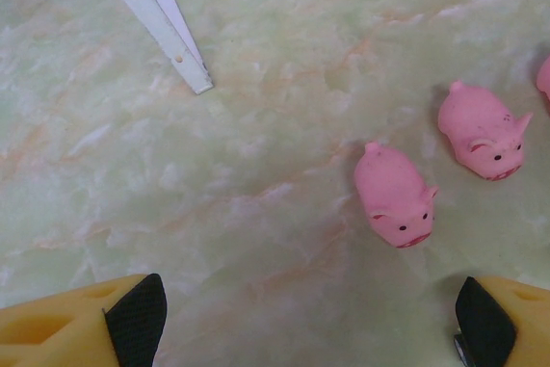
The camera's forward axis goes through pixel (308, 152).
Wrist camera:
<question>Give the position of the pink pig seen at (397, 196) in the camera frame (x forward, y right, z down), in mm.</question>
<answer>(166, 39, 19)</answer>
